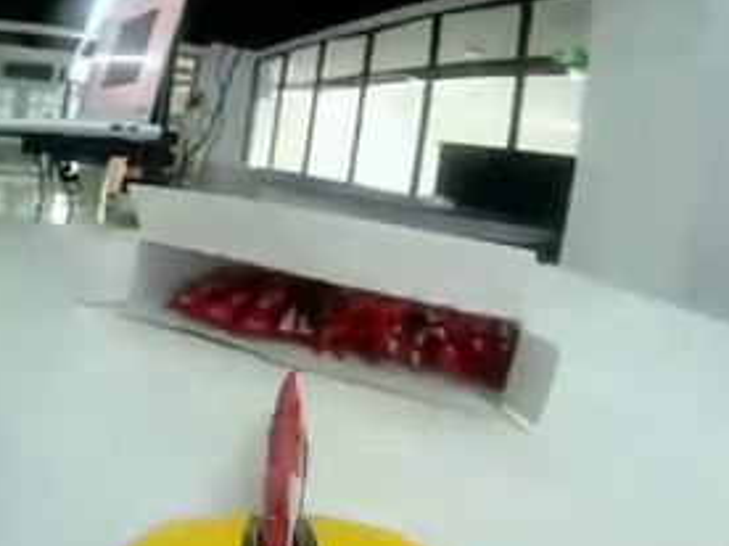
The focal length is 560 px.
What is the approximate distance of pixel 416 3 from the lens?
408.6 cm

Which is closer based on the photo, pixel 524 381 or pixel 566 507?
pixel 566 507

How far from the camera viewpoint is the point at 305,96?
190.55 inches

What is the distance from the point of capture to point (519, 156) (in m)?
3.156

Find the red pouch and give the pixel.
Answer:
[283,465]

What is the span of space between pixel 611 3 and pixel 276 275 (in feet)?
8.763

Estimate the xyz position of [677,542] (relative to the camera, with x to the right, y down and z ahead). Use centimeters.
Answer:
(12.3, 10.2, 17.0)

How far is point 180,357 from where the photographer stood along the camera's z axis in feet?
0.950

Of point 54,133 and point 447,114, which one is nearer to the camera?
point 54,133

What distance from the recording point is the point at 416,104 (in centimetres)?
420.9

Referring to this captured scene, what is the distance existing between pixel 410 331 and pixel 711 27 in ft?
8.078

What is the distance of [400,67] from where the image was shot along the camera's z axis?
14.230 feet

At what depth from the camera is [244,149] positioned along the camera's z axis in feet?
16.218

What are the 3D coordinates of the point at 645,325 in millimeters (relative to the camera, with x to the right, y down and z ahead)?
(322, 62, 576)

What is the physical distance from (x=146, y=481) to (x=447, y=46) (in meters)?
4.230

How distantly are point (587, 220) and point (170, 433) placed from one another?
101.86 inches

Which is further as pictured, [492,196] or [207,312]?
[492,196]

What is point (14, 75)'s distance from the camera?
3.931 m
